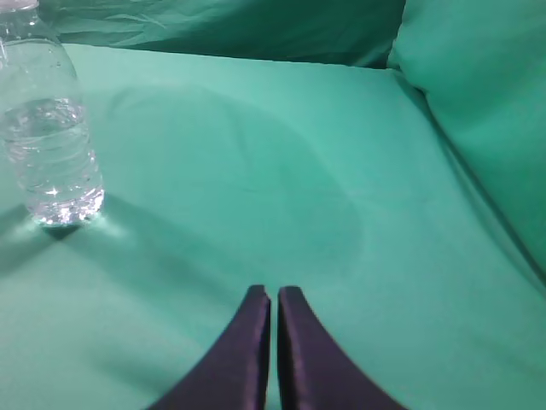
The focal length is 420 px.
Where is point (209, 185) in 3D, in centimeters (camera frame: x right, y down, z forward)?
(-6.3, -0.4, 40.2)

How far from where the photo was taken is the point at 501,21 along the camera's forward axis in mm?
395

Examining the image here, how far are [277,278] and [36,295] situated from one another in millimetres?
170

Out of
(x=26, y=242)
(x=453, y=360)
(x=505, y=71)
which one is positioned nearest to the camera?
(x=453, y=360)

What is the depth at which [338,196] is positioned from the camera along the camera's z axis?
0.40m

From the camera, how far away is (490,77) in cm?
40.7

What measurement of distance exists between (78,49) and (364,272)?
576 mm

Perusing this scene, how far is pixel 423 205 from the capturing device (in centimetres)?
39.0

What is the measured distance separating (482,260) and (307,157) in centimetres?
19.3

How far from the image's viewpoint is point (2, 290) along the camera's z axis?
296 mm

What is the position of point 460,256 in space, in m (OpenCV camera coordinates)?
(0.149, 0.054, 0.339)

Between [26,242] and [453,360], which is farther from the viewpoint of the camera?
[26,242]

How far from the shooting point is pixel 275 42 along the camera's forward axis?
681 millimetres

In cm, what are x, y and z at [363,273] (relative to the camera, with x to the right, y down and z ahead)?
(6.8, 6.4, 32.2)

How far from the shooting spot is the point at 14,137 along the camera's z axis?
0.908 ft

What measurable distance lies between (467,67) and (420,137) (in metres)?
0.09

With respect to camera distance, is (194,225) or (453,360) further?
(194,225)

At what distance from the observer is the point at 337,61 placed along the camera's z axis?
0.69 meters

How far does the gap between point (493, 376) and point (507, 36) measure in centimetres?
29.6

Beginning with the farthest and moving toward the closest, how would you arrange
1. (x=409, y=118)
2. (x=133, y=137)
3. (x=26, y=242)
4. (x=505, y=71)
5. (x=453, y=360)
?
(x=409, y=118) > (x=133, y=137) > (x=505, y=71) > (x=26, y=242) > (x=453, y=360)

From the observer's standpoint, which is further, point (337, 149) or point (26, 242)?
point (337, 149)

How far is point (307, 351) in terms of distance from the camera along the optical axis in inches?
3.22

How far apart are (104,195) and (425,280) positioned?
0.28m
